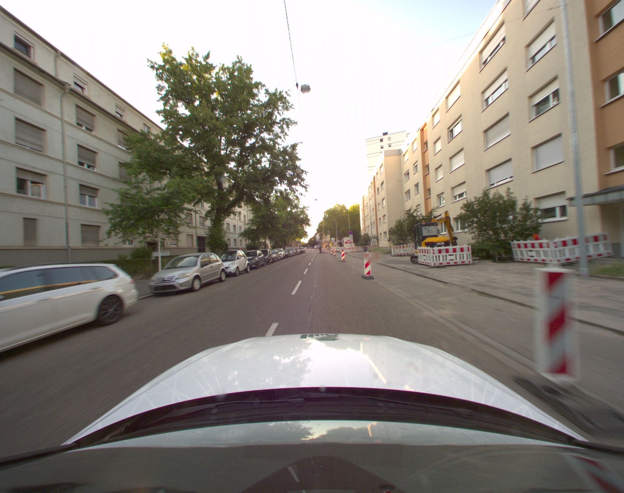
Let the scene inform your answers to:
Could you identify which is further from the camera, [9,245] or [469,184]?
[469,184]

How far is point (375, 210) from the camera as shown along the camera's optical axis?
1859 inches

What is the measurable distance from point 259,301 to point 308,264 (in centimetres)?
1336

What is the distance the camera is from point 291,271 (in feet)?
48.0

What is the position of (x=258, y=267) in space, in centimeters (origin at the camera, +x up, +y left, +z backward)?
(-176, 451, -1824)

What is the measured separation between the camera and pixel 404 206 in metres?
36.2

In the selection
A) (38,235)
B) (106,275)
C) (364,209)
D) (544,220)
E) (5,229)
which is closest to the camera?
(106,275)

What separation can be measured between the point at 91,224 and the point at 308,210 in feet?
173

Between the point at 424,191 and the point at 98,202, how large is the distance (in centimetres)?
3225

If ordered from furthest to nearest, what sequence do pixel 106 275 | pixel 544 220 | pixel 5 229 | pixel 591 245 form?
1. pixel 5 229
2. pixel 544 220
3. pixel 591 245
4. pixel 106 275

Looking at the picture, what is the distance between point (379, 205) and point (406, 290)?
3828 cm

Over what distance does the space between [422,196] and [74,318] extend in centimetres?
3063

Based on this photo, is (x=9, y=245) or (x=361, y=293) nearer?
(x=361, y=293)

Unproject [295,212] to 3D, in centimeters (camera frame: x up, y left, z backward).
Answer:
(843, 558, -6158)

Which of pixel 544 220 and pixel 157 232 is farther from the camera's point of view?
pixel 157 232

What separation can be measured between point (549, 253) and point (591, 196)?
13.0 feet

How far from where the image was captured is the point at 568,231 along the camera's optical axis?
10963 mm

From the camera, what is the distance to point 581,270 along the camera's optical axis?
23.9ft

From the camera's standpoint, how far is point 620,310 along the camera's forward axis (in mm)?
4259

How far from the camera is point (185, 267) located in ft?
30.6

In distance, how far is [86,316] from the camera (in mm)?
4686

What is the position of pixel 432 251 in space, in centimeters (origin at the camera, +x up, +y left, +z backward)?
(-35, -625, -1260)

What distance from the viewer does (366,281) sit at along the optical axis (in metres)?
10.2
